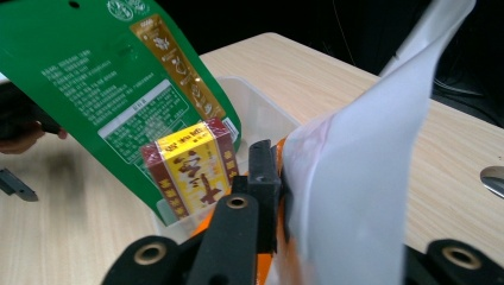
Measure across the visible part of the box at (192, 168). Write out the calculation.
Real size ≈ 5.7 cm
Opposite edges: (157, 184), (233, 150)
Size in pixels = √((233 - 157)² + (184 - 150)²) = 83 px
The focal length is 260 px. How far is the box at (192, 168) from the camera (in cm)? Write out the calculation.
Distance from the camera = focal length × real size / size in pixels = 260 × 5.7 / 83 = 17.9 cm
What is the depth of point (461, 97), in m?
1.38
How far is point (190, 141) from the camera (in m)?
0.17
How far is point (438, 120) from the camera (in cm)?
34.3
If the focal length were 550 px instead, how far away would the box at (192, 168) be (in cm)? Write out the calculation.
Distance from the camera = focal length × real size / size in pixels = 550 × 5.7 / 83 = 37.8 cm
